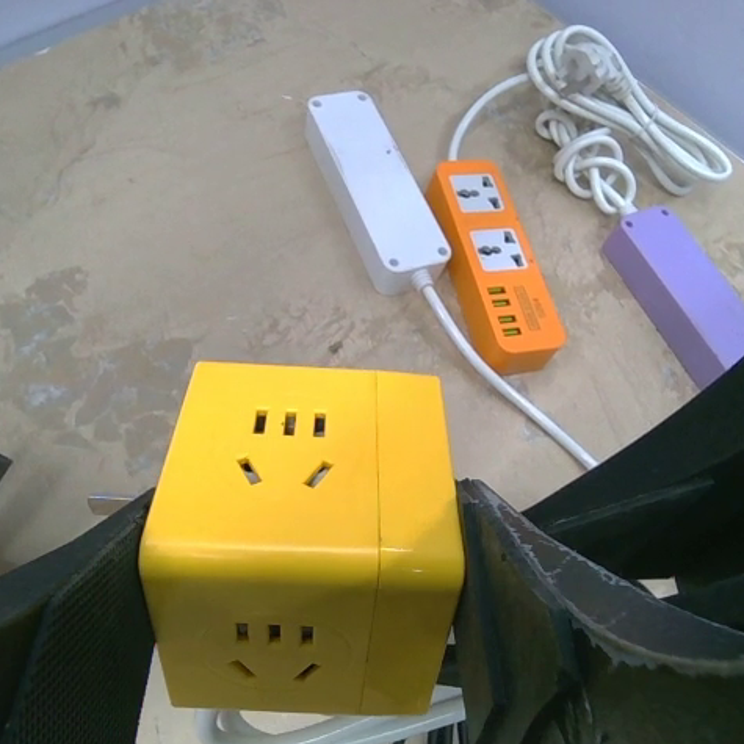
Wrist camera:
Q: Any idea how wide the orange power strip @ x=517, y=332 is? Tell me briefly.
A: To fit around the orange power strip @ x=517, y=332, the fingers should spread 2.3 in.
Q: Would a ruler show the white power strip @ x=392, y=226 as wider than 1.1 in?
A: Yes
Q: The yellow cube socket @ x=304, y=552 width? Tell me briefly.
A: The width across the yellow cube socket @ x=304, y=552 works out to 2.2 in.
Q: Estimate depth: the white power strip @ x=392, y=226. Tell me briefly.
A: The white power strip @ x=392, y=226 appears at a camera distance of 17.6 in.
